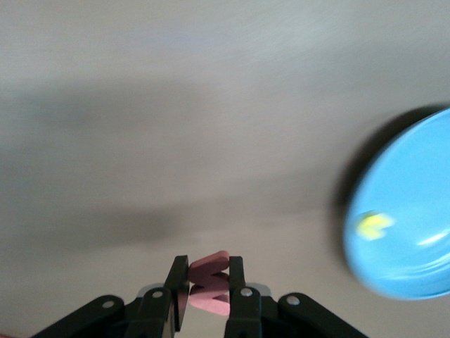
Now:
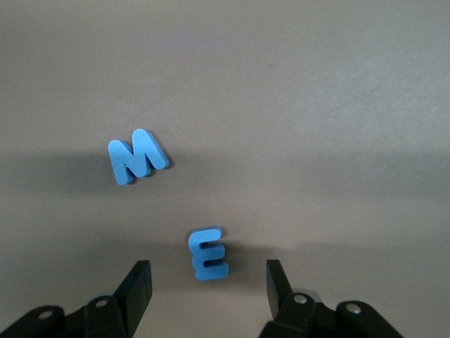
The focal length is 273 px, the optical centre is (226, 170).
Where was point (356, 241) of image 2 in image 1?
[22, 281]
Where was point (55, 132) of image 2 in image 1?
out of view
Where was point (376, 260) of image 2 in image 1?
[46, 290]
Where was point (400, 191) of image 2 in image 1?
[42, 239]
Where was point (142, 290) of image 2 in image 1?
on the gripper
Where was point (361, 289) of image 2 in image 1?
[43, 312]
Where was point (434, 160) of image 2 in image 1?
[60, 212]
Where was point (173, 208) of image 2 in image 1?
out of view
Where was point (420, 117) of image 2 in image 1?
[33, 181]
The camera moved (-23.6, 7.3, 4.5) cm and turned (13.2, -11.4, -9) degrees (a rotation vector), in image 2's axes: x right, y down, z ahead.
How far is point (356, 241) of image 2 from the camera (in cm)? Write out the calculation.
Match in image 1: (22, 281)
Lens distortion: small
Without the rotation = (22, 281) rotated by (-13.2, 11.4, 9) degrees = (62, 312)
Disparity in x = 62 − 356 = -294 px
Pixels from centre = 62 − 226 = -164 px
Depth = (focal length × move right − pixels from centre × move ahead) / disparity = (273 × (-23.6) − (-164) × 4.5) / (-294) = (-6442.8 − (-738)) / (-294) = -5704.8 / (-294) = 19.4 cm
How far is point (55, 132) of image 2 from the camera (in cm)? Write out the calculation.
Match in image 1: out of view, so can't triangulate
Depth ≈ 20.0 cm
